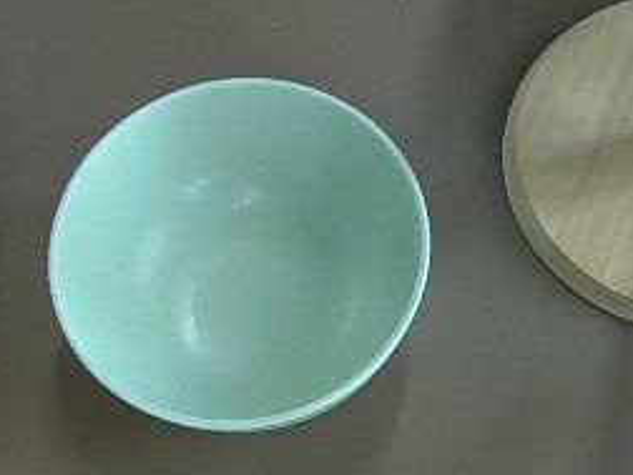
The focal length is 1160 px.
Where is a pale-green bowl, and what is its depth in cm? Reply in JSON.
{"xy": [242, 229], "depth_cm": 45.8}
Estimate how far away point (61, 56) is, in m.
0.501
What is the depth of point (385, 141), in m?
0.419
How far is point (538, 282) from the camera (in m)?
0.463
